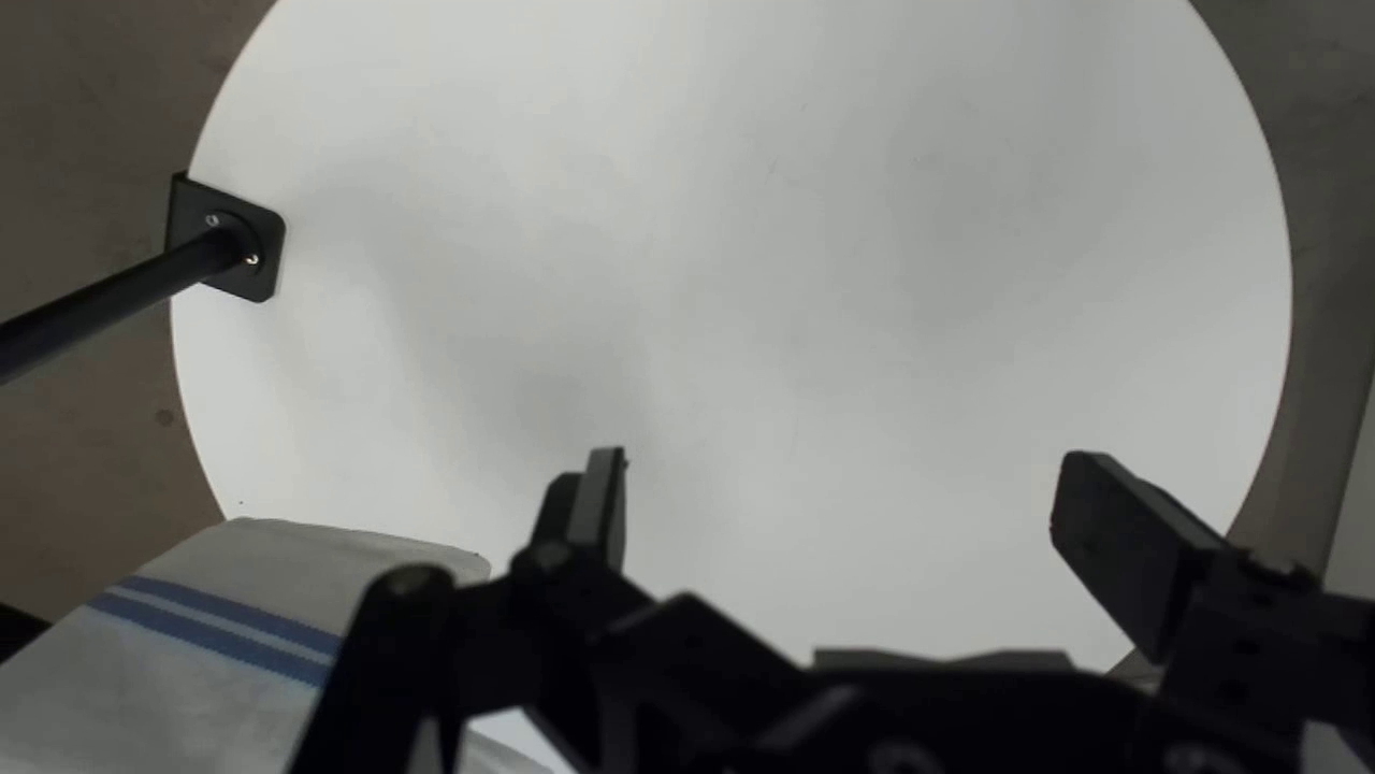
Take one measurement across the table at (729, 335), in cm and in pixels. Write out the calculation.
Actual size ≈ 88.1 cm
Edges: (173, 335), (1289, 335)
Size in the image = 1289 - 173 = 1116 px
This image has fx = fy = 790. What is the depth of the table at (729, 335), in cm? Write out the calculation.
Distance from the camera = focal length × actual size / size in the image = 790 × 88.1 / 1116 = 62.4 cm
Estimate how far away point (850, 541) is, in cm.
68.5
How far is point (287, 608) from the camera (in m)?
0.34
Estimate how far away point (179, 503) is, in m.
1.68
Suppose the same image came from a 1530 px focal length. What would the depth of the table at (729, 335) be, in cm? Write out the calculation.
Distance from the camera = focal length × actual size / size in the image = 1530 × 88.1 / 1116 = 120.8 cm
